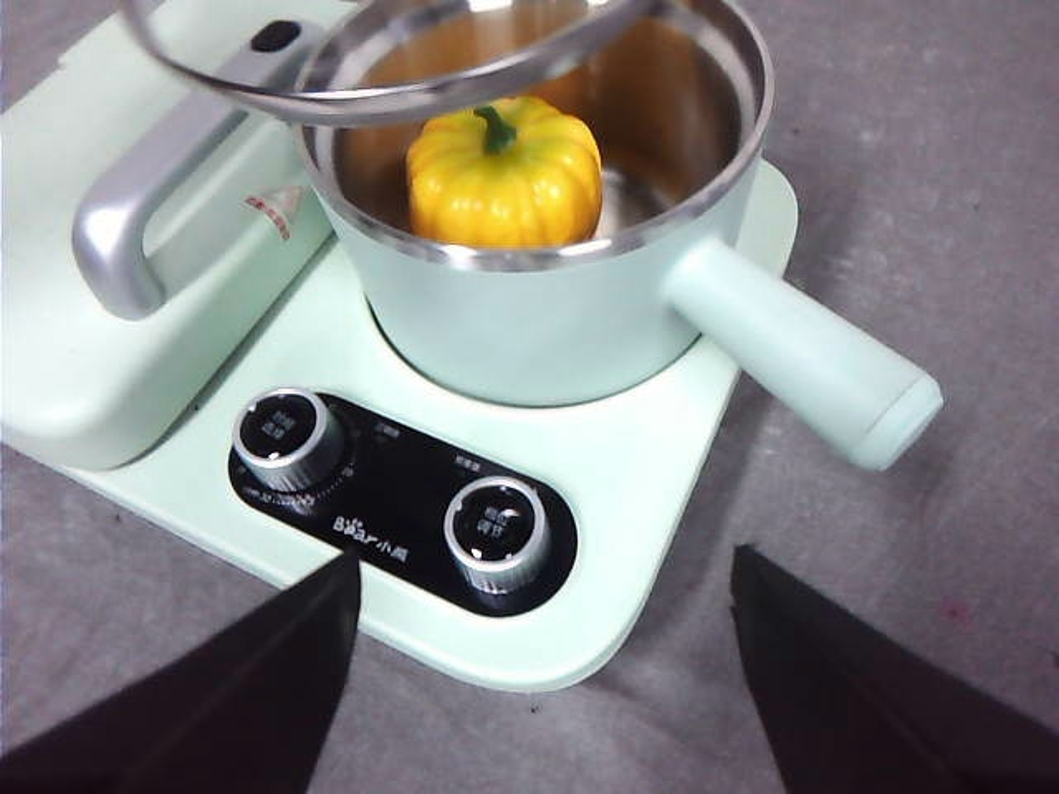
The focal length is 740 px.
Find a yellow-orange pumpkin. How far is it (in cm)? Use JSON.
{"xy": [505, 174], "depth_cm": 28.1}
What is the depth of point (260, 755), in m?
0.089
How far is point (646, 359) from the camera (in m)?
0.270
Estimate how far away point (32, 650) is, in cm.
30.2
